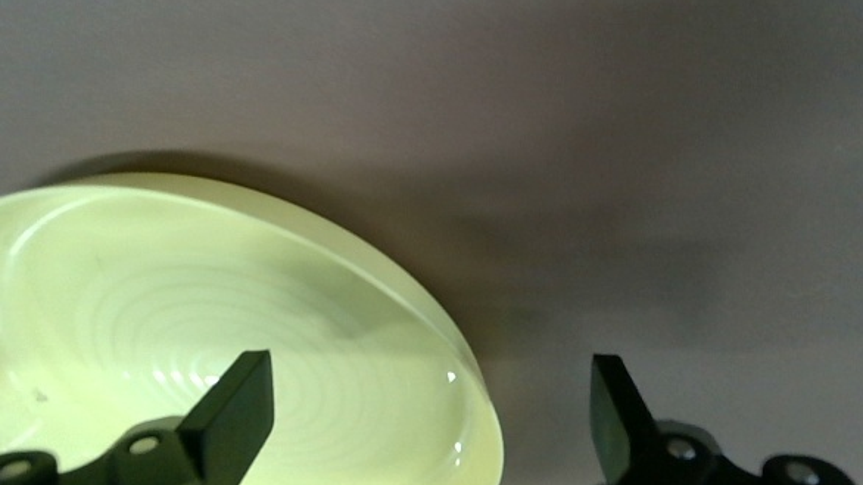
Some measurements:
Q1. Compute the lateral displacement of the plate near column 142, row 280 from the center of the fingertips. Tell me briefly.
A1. It's 3.5 inches left.

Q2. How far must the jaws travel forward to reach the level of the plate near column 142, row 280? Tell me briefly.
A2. Around 0.4 inches forward.

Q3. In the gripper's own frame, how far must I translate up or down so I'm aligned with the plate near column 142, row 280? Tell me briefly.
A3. It's 0.9 inches up in the gripper's frame.

